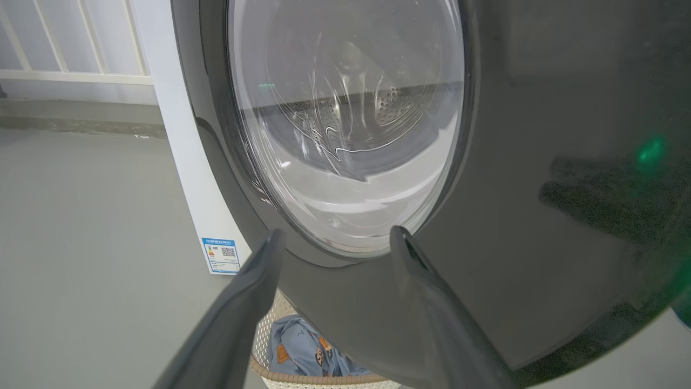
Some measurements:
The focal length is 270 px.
Question: Okay, the spot at 148,272 versus the spot at 80,211: which one's closer to the camera? Answer in JSON.
Answer: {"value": "spot at 148,272"}

Question: Which is further into the scene, the spot at 82,66 or the spot at 61,249? Answer in JSON.
Answer: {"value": "spot at 82,66"}

Question: Would the spot at 96,363 be farther from the viewpoint than the spot at 65,288? Answer in JSON.
Answer: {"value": false}

Question: what is distance of the spot at 299,350 to the camera
I need it in mm. Answer in JSON.
Answer: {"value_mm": 435}

Question: how far is the spot at 299,350 from the spot at 96,363 in real life
I need it in mm. Answer in JSON.
Answer: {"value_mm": 357}

